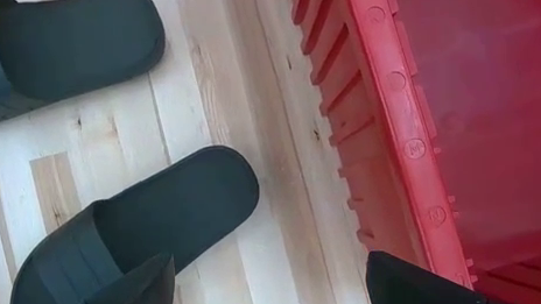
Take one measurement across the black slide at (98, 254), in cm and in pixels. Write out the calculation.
Actual size: about 23.7 cm
Edge pixels: (12, 298), (255, 177)
Apparent size = sqrt((255 - 12)^2 + (298 - 177)^2) = 271 px
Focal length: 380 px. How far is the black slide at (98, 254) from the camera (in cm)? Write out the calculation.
Depth = focal length * actual size / apparent size = 380 * 23.7 / 271 = 33.2 cm
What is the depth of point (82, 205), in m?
0.36
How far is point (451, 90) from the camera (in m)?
0.37
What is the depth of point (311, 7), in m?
0.31
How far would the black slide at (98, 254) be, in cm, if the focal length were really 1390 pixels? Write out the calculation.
Depth = focal length * actual size / apparent size = 1390 * 23.7 / 271 = 121.6 cm
